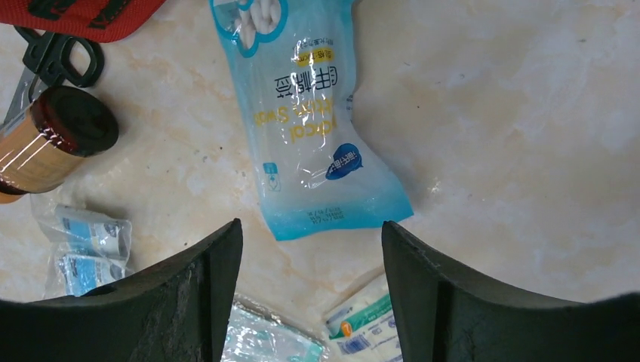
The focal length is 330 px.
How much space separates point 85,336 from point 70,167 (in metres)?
0.194

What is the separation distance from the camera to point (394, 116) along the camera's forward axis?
18.2 centimetres

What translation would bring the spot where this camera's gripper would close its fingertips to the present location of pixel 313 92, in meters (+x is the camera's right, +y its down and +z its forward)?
(0.001, -0.065, 0.012)

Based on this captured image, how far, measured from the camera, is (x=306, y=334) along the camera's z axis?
23.8 cm

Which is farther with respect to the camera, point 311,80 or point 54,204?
point 54,204

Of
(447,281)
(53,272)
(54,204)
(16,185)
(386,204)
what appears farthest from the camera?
(53,272)

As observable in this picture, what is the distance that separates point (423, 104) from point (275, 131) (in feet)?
0.268

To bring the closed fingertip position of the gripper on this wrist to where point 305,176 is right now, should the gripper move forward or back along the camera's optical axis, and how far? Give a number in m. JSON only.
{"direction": "forward", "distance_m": 0.028}

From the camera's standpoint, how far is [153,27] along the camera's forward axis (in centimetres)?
19.5

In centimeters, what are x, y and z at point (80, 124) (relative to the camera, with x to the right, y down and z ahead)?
(-14.3, -3.5, 19.2)

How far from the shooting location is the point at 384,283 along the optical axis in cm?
20.9

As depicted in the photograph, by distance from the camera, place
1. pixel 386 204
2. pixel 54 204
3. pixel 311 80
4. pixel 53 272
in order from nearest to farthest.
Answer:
1. pixel 311 80
2. pixel 386 204
3. pixel 54 204
4. pixel 53 272

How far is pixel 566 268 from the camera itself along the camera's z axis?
0.614 feet

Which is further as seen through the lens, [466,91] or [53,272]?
[53,272]

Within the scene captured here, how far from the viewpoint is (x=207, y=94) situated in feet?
0.659

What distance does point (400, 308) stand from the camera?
0.385ft

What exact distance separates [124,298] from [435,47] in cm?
17.1

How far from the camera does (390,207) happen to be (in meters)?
0.181

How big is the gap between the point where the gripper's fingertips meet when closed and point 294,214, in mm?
50

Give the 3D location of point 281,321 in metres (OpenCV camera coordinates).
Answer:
(-0.028, 0.102, 0.239)

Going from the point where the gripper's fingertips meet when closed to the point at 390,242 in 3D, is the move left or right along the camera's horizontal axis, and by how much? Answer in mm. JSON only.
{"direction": "right", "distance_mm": 33}

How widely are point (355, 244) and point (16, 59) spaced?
0.261 meters

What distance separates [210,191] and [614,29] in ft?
0.773

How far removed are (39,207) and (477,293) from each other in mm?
312

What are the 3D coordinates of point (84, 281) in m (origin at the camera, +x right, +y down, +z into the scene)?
(-0.181, 0.076, 0.248)

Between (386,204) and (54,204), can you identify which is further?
(54,204)

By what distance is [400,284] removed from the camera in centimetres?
11.7
